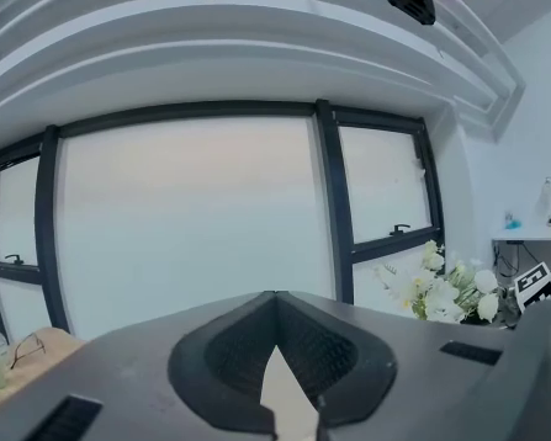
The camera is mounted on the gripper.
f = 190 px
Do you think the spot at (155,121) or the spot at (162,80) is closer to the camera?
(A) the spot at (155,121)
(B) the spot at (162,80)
(B)
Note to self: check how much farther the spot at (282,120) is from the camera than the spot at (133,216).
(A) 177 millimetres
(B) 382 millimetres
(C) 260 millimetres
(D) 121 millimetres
(A)
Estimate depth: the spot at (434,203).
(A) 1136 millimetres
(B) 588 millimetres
(A)
